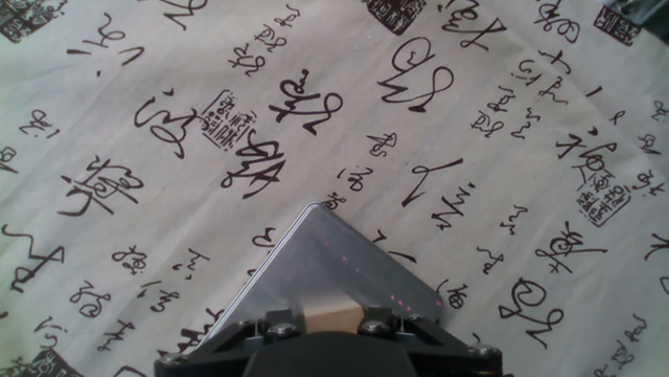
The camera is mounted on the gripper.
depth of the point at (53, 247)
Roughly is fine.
That's 27 cm.
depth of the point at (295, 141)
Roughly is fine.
That's 30 cm.
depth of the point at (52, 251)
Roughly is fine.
That's 27 cm.
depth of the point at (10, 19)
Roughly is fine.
That's 28 cm.
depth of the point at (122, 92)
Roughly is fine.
That's 29 cm.
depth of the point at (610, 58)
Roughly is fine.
That's 33 cm.
